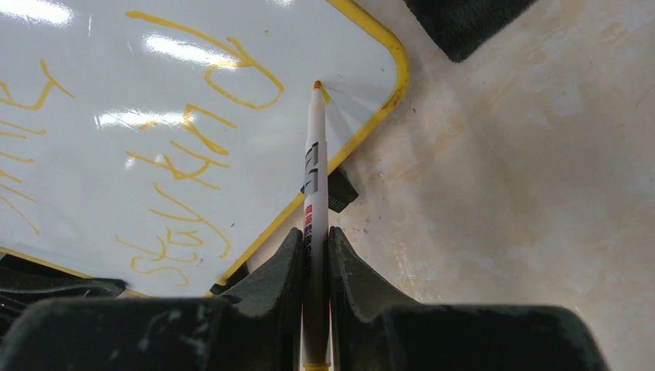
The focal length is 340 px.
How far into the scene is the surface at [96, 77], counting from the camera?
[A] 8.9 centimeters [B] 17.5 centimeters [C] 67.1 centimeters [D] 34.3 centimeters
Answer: [B]
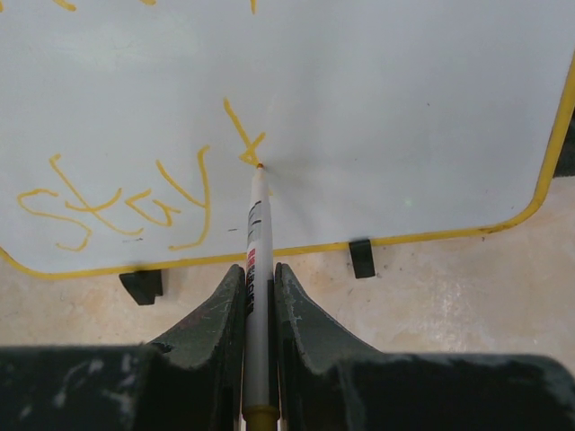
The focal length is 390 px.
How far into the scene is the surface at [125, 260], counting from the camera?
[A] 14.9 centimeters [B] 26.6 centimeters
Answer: [B]
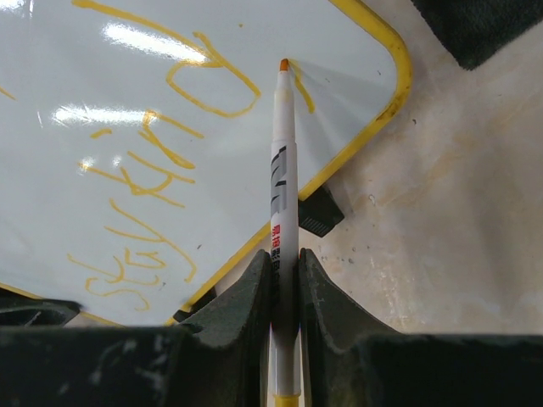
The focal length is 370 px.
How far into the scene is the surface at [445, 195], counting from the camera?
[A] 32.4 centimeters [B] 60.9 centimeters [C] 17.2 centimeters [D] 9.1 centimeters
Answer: [C]
